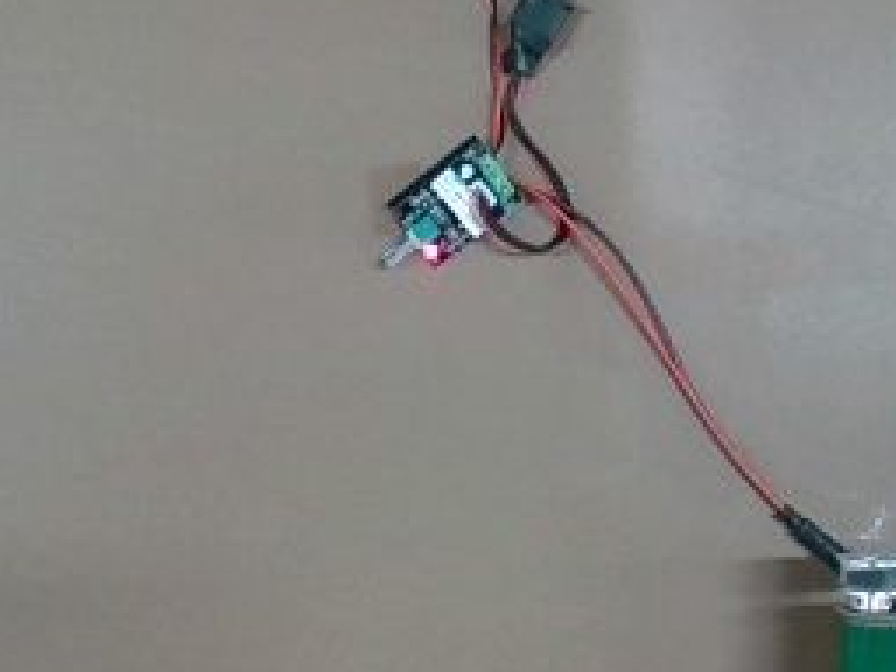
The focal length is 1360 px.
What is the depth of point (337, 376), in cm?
60.8
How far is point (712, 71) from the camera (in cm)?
59.1
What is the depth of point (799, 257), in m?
0.602
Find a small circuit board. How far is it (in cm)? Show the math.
Location: (463, 194)
Endpoints: (382, 262), (502, 166)
Size in pixels = √((502 − 382)² + (262 − 166)²) = 154 px
Real size ≈ 6.7 cm
Distance from the camera = focal length × real size / size in pixels = 1360 × 6.7 / 154 = 59.2 cm
